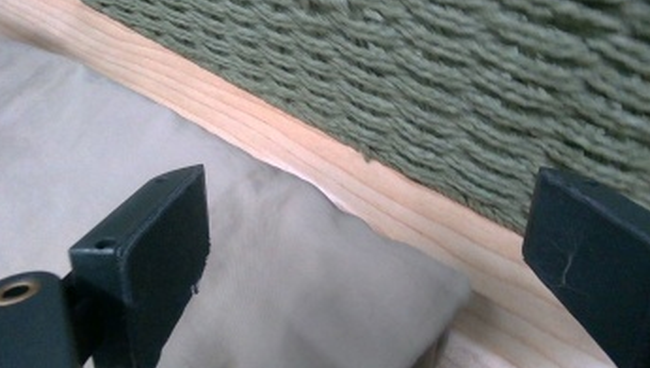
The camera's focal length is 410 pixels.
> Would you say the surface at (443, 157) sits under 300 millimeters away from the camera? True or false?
true
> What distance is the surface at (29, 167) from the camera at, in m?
0.181 meters from the camera.
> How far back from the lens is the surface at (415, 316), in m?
About 0.147 meters from the camera.
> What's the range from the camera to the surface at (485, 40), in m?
Roughly 0.115 meters.
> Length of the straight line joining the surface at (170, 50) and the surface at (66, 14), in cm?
About 9.5 centimeters apart.
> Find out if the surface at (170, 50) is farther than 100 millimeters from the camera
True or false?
true
